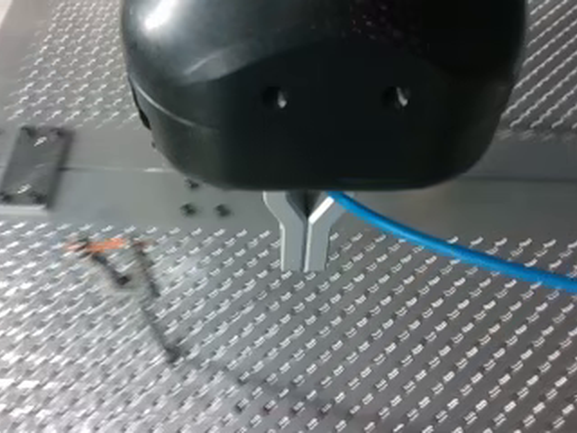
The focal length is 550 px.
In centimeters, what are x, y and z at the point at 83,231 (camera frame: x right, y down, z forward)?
(-18.2, 1.4, 48.0)

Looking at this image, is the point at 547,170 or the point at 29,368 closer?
the point at 29,368

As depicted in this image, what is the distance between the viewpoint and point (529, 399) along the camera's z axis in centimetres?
39.9

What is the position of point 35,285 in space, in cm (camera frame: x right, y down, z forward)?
(-21.2, 5.8, 44.9)

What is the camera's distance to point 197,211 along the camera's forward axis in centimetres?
49.0

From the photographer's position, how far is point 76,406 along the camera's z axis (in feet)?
1.292

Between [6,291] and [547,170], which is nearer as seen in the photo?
[6,291]

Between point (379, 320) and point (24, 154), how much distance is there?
14.50 inches

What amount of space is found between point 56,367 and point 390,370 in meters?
0.253

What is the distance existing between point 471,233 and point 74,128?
1.287 feet

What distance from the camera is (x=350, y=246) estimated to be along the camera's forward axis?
1.544ft

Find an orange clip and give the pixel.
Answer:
[107,248]

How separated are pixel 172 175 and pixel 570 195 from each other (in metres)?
0.360

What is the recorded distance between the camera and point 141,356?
1.362ft

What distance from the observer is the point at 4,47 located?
2.026 feet

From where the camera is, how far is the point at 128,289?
314 millimetres

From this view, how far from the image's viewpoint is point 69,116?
1.830 feet

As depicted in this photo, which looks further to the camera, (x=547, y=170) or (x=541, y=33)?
(x=541, y=33)
